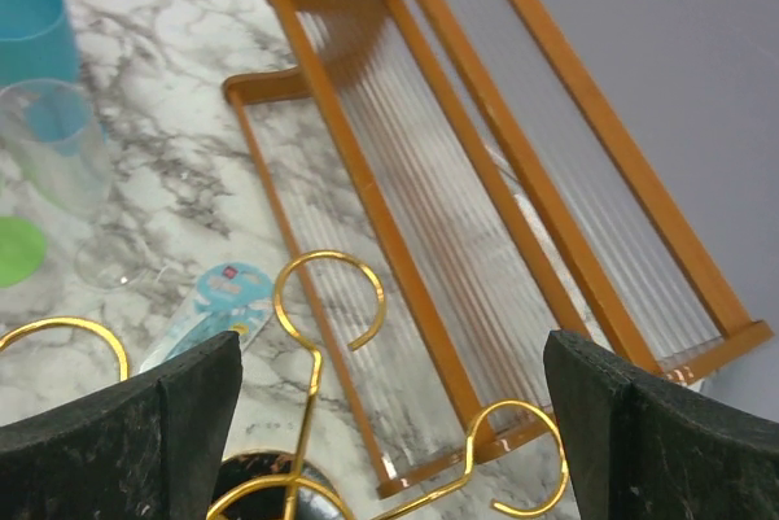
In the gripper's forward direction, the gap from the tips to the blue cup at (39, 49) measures 317 mm.
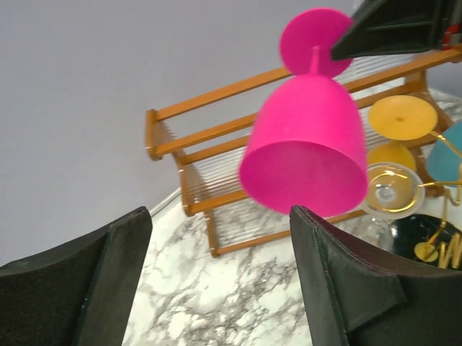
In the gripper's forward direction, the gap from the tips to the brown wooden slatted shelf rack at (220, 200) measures 226 mm.
